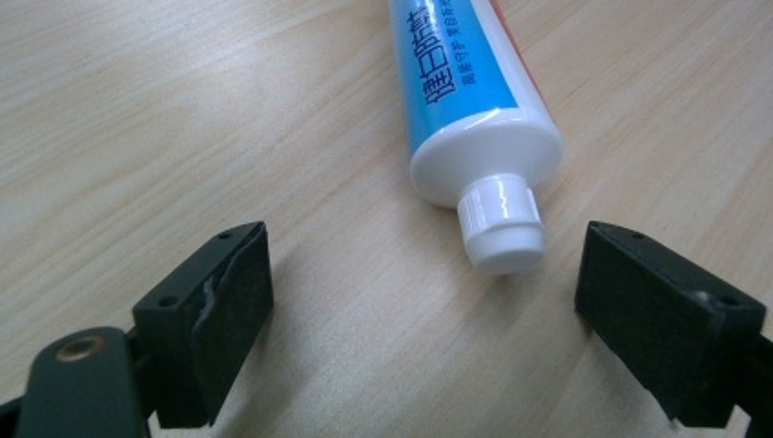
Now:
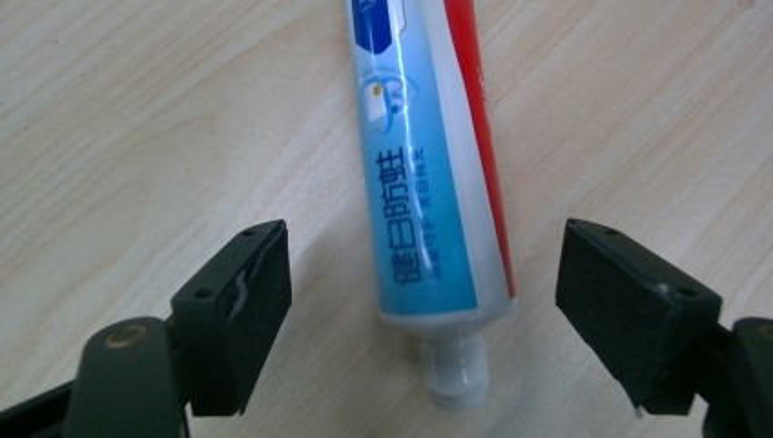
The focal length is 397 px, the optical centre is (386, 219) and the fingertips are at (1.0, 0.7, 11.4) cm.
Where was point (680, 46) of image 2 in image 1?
[678, 21]
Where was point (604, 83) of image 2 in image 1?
[614, 43]
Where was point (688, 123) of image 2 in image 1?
[707, 70]
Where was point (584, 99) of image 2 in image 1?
[598, 54]
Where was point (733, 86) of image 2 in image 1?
[743, 45]
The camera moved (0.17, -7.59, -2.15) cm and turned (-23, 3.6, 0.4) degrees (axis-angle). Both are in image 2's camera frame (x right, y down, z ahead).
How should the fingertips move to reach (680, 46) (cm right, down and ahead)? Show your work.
In image 1: (678, 21)
Lens distortion: small
Corrected for the turn = (678, 21) rotated by (23, -3.6, -0.4) degrees = (735, -228)
Disparity in y = -228 − 46 = -274 px
Pixels from centre = -228 − 219 = -447 px
Depth = (focal length × move down − pixels from centre × move ahead) / disparity = (397 × (-7.59) − (-447) × (-2.15)) / (-274) = (-3013.23 − 961.05) / (-274) = -3974.28 / (-274) = 14.5 cm
Right of the camera ≈ 10.9 cm
Down from the camera ≈ -6.4 cm
From the fingertips = (right, down, depth) − fingertips = (10.9, -6.4, 14.5) − (1.0, 0.7, 11.4) = (9.9, -7.1, 3.1) cm
Between the fingers? no
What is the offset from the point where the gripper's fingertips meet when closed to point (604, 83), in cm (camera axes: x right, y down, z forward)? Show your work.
In image 1: (614, 43)
Lens distortion: small
Corrected for the turn = (614, 43) rotated by (23, -3.6, -0.4) degrees = (647, -193)
Disparity in y = -193 − 83 = -276 px
Pixels from centre = -193 − 219 = -412 px
Depth = (focal length × move down − pixels from centre × move ahead) / disparity = (397 × (-7.59) − (-412) × (-2.15)) / (-276) = (-3013.23 − 885.8) / (-276) = -3899.03 / (-276) = 14.1 cm
Right of the camera = (x − centre x) × depth / focal length = (604 − 386) × 14.1 / 397 = 7.7 cm
Down from the camera = (y − centre y) × depth / focal length = (83 − 219) × 14.1 / 397 = -4.8 cm
From the fingertips = (right, down, depth) − fingertips = (7.7, -4.8, 14.1) − (1.0, 0.7, 11.4) = (6.7, -5.5, 2.7) cm
Between the fingers? no
